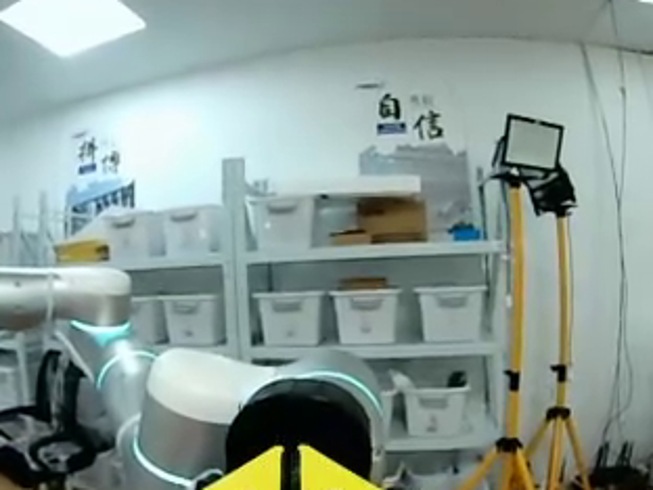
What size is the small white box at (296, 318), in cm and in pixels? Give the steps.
Physical span ≈ 25.9 cm
Edges: (260, 318), (321, 318)
Apparent span = 321 − 260 = 61 px
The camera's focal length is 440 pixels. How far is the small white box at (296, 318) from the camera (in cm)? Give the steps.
Depth = focal length × physical span ÷ apparent span = 440 × 25.9 ÷ 61 = 186.8 cm
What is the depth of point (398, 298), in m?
2.06
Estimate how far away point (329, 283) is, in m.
2.29
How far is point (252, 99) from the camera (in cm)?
243.6
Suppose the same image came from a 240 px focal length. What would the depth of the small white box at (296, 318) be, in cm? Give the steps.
Depth = focal length × physical span ÷ apparent span = 240 × 25.9 ÷ 61 = 101.9 cm
